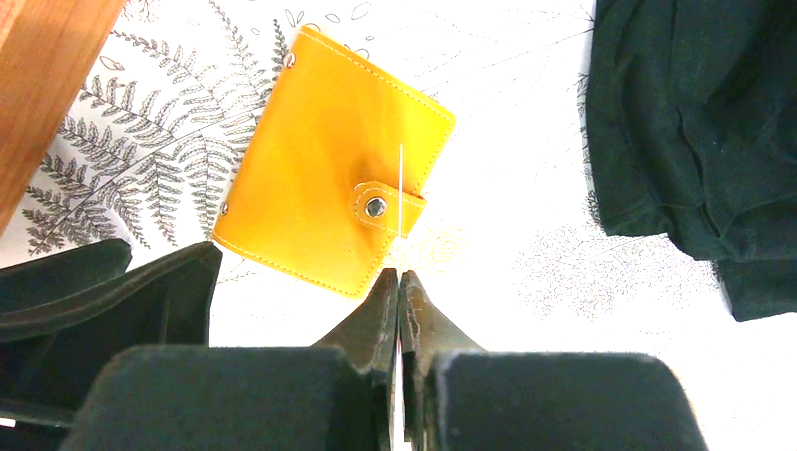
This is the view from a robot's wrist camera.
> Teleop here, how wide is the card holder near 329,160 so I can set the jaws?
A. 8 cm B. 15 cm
A. 8 cm
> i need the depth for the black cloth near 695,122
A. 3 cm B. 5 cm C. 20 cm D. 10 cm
C. 20 cm
